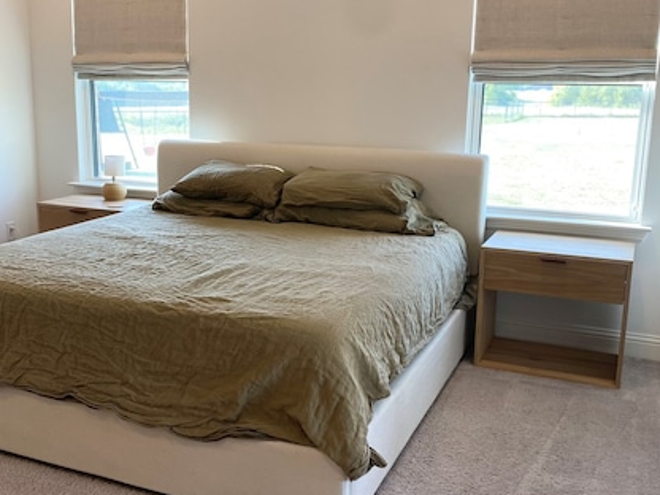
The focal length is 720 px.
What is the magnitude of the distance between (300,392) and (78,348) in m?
0.81

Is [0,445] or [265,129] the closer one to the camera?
[0,445]

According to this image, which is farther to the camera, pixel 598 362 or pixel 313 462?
pixel 598 362

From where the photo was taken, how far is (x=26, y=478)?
241cm

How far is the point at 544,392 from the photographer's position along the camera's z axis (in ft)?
10.9

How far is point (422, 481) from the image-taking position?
8.27ft

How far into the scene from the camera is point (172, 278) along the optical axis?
2610 mm

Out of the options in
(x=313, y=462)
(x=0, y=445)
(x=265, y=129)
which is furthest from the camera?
(x=265, y=129)

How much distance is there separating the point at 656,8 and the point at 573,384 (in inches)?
70.7

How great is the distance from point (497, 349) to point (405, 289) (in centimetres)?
129

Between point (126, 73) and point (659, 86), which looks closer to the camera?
point (659, 86)

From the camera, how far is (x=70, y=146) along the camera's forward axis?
487 centimetres

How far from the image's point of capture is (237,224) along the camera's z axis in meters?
3.65

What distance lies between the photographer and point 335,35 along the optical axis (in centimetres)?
410

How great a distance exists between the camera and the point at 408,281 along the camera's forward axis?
2.81 metres

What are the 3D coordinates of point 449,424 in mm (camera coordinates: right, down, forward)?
(479, 713, 2960)

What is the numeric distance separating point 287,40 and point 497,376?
2.21 meters

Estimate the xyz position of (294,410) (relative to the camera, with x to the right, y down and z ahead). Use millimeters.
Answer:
(-105, 472, 2097)

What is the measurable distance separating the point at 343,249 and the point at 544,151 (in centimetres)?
139

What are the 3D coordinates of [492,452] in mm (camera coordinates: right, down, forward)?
(603, 766, 2749)

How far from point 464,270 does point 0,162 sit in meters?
3.09

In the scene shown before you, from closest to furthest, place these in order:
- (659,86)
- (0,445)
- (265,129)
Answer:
(0,445)
(659,86)
(265,129)

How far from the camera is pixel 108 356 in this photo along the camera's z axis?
91.5 inches
